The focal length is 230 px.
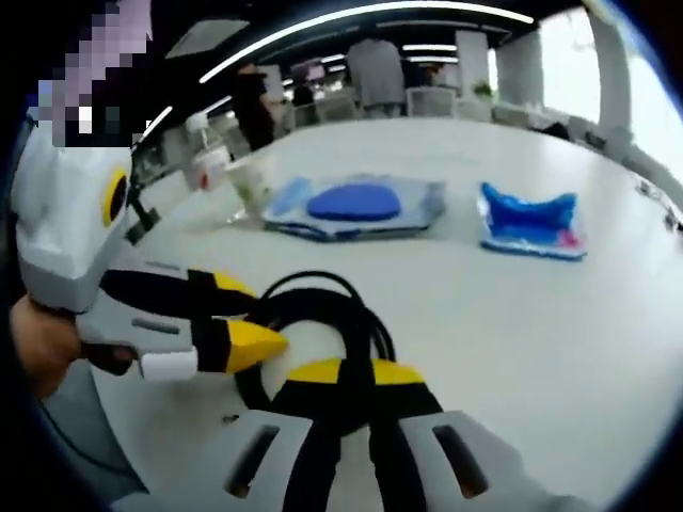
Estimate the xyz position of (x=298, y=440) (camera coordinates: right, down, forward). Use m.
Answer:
(-0.015, 0.050, 0.047)

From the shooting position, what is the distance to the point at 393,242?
20.6 centimetres

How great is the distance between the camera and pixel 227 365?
95mm

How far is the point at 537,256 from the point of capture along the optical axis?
0.159 meters

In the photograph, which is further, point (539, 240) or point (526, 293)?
point (539, 240)

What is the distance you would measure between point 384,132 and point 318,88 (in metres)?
3.069

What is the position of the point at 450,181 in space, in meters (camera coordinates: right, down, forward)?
(0.140, -0.111, 0.287)

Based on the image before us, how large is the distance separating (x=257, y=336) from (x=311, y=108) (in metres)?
2.627

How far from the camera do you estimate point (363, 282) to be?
0.177 meters

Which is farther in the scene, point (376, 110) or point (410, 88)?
point (376, 110)

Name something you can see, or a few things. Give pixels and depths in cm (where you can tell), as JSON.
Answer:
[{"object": "flat blue wipes pack", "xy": [358, 203], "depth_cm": 24.8}, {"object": "small blue packet", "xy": [528, 222], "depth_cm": 17.5}, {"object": "printed clear cup", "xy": [251, 181]}]

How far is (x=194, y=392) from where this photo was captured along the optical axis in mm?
118

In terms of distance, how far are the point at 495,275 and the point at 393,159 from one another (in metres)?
0.305

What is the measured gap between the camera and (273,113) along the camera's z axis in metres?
2.060

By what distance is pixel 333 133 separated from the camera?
27.24 inches

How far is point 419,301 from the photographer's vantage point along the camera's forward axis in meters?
0.154

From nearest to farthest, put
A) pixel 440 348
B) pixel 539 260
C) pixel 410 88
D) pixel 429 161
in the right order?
pixel 440 348
pixel 539 260
pixel 429 161
pixel 410 88
